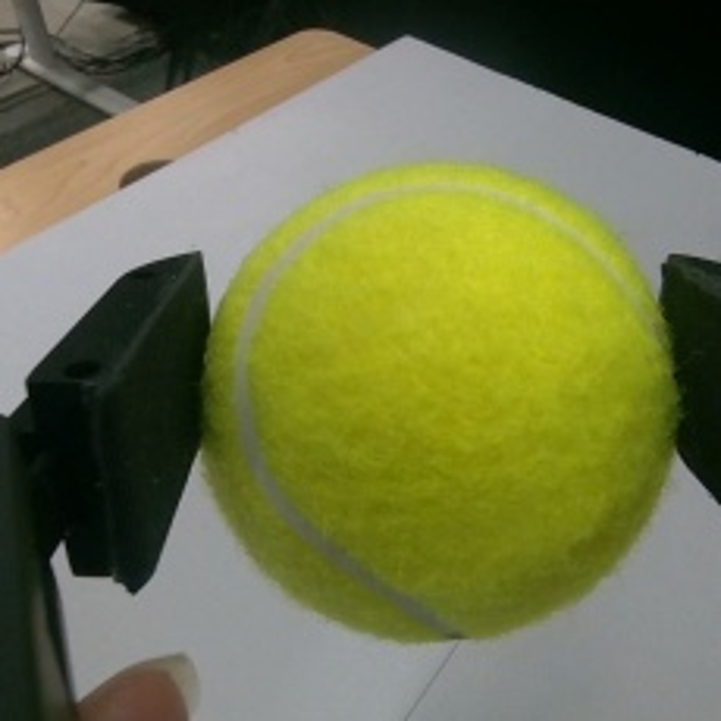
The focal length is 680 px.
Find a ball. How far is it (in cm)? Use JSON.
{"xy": [437, 402], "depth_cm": 8.4}
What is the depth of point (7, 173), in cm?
44.0
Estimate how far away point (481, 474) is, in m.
0.084
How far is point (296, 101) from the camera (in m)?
0.482
